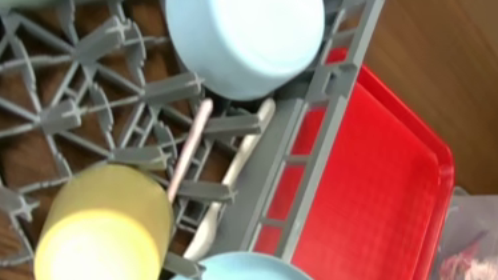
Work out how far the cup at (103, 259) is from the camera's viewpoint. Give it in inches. 8.0
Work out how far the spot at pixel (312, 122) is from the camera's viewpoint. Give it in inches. 14.4
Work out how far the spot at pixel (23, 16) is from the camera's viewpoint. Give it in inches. 11.2
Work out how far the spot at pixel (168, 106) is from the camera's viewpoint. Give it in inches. 13.4
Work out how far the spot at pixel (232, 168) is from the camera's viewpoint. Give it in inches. 13.7
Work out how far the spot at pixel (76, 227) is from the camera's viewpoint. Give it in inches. 8.0
